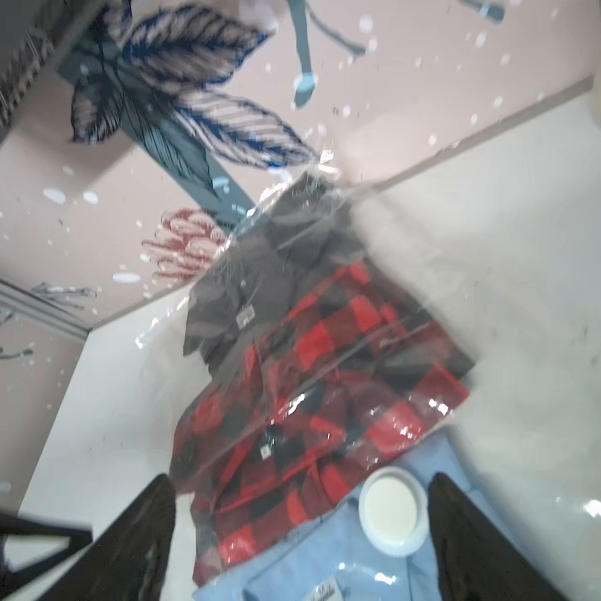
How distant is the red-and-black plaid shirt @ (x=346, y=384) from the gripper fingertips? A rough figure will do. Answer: 23 cm away.
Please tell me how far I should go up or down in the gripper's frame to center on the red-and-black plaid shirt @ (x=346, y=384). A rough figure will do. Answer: Move 12 cm down.
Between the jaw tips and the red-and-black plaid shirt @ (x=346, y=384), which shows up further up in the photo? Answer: In the photo, the red-and-black plaid shirt @ (x=346, y=384) appears further up.
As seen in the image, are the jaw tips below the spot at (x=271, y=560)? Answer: No.
